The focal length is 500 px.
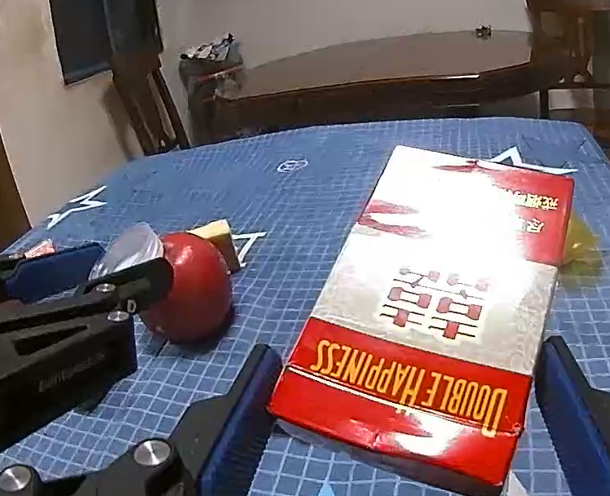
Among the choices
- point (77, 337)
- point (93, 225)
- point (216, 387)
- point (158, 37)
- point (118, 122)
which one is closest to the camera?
point (77, 337)

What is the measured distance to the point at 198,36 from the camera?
7.820 feet

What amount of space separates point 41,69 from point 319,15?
1272mm

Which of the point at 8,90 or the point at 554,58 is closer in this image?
the point at 554,58

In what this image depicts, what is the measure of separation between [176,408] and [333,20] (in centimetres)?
218.2

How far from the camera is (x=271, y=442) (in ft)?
0.84

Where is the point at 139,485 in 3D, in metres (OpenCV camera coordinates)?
(-0.028, 0.037, 0.070)

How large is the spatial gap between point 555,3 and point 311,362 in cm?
203.6

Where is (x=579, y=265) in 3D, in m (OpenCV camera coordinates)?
(0.198, 0.014, 0.326)

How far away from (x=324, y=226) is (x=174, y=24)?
89.57 inches

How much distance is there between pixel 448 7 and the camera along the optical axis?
76.27 inches

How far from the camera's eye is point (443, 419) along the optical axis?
9.6 cm

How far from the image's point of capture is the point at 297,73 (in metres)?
1.46

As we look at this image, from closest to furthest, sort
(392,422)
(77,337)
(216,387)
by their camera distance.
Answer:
(392,422), (77,337), (216,387)

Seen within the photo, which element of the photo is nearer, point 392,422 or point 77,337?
point 392,422

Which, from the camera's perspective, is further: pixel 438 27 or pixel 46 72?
pixel 438 27

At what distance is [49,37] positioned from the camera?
154.7 centimetres

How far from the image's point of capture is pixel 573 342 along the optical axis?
0.26m

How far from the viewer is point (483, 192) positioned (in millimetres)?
127

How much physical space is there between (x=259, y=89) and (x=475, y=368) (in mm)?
1284

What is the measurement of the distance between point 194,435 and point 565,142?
23.36 inches

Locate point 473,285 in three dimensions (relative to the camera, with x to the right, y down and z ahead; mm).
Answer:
(39, 9, 112)

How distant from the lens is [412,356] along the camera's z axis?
0.346 ft
